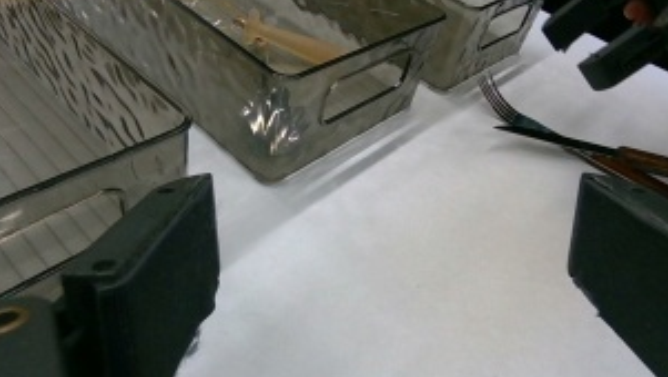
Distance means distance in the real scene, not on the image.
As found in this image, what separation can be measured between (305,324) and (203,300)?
0.140 meters

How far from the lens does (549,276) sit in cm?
27.4

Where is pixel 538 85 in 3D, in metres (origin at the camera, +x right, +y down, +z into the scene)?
(0.190, -0.096, 0.434)

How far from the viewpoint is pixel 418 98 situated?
0.378 meters

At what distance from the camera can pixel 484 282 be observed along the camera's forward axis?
0.859ft

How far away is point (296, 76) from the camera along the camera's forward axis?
0.759ft

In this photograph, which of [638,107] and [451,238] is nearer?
[451,238]

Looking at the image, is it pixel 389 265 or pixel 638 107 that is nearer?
pixel 389 265

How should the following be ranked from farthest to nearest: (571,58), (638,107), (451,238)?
(571,58) > (638,107) > (451,238)

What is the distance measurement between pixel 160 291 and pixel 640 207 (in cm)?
7.9

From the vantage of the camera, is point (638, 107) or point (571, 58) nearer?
point (638, 107)

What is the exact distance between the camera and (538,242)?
29.1 centimetres

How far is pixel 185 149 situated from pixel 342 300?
10.4 centimetres

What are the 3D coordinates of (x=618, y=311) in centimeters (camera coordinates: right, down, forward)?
(5.0, 2.2, 8.4)

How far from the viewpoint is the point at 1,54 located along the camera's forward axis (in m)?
0.317

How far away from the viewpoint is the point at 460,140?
1.146 ft

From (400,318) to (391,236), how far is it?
51 mm

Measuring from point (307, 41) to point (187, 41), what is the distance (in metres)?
0.152

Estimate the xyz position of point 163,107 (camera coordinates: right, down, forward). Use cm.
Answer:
(-7.3, -3.5, 20.7)

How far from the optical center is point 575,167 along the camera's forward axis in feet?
1.159

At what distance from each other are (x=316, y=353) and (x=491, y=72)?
0.319 m

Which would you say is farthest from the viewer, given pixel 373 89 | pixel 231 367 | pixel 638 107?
pixel 638 107

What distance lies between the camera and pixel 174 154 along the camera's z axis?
196 mm
